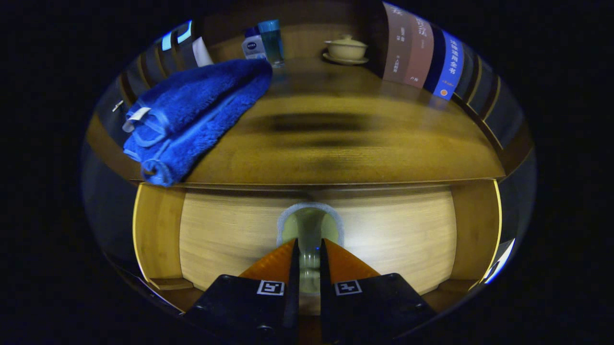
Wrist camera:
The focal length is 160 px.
Q: What's the distance to the bench located at (346,148) from the camera position?
A: 10.3 cm
Q: What is the distance between the camera and the spot at pixel (383,218)?
A: 19.3 cm
Q: dist the bench located at (346,148) to the folded blue towel located at (191,110)?
A: 12.8 cm
Q: How far does the camera sit from the spot at pixel (184,158)?
A: 9.1 cm
